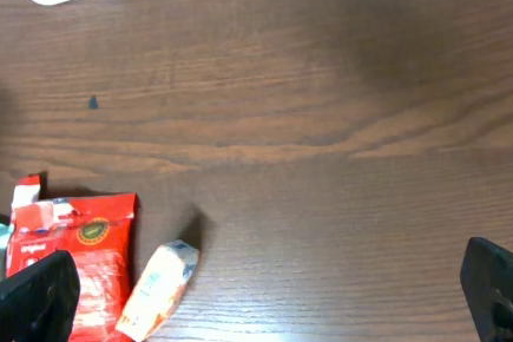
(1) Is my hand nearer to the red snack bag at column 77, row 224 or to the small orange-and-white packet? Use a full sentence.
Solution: Comparing the red snack bag with the small orange-and-white packet, the fingertips are nearer to the small orange-and-white packet.
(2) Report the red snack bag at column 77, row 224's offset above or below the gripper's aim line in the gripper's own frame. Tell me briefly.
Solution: Move 14.8 cm down.
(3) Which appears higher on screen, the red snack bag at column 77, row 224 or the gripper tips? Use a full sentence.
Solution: The red snack bag at column 77, row 224 is higher in the 2D image.
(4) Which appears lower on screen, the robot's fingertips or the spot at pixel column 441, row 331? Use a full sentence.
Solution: In the shot, the spot at pixel column 441, row 331 appears lower than the robot's fingertips.
